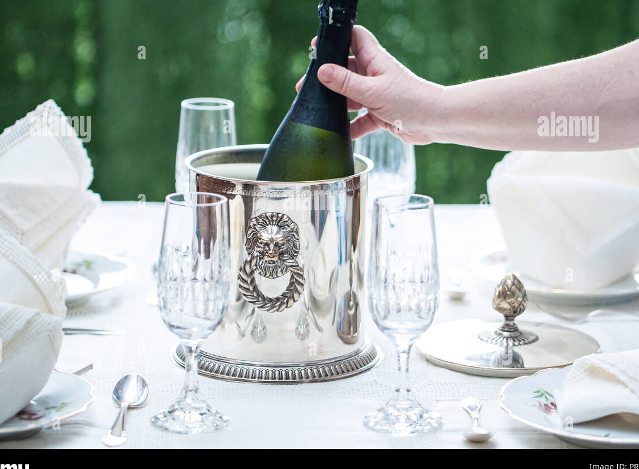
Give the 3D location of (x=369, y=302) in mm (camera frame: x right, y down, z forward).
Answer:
(54, 74, 903)

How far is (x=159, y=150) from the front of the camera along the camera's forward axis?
139 inches

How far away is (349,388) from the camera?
3.31 feet

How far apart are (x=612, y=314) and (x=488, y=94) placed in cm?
40

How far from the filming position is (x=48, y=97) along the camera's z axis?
3394 millimetres

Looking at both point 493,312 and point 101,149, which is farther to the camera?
point 101,149

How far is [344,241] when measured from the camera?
1.04 meters

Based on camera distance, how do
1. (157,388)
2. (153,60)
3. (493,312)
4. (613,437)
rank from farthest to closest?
(153,60), (493,312), (157,388), (613,437)

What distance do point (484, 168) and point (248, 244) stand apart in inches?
109

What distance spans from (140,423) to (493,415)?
39 centimetres

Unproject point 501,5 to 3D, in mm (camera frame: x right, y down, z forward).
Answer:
(749, -942, 3426)

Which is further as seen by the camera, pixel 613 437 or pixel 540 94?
pixel 540 94

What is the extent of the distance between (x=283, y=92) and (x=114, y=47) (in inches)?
28.2

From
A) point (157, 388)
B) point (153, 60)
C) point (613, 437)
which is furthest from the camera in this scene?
point (153, 60)

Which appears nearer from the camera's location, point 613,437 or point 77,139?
point 613,437

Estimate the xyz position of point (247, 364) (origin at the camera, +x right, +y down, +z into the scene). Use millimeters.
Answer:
(-89, 160, 1024)

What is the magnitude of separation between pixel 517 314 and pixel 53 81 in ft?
9.05

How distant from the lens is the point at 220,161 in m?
1.20

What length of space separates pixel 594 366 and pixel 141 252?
95 cm

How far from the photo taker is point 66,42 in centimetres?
338

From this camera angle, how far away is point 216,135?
146 centimetres

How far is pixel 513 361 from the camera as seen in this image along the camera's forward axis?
1069 mm

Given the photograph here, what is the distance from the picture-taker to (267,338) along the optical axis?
1.02 meters
